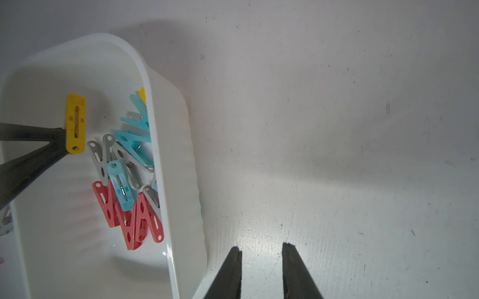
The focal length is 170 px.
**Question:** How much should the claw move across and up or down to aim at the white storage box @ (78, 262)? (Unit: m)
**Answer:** Left by 0.184 meters and down by 0.092 meters

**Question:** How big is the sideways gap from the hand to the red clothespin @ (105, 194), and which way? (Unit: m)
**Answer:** Left by 0.168 meters

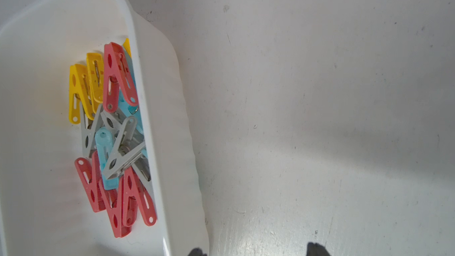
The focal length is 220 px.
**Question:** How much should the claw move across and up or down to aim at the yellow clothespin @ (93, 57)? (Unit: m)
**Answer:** Left by 0.137 meters and up by 0.044 meters

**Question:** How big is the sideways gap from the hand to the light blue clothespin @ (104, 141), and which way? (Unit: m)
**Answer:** Left by 0.117 meters

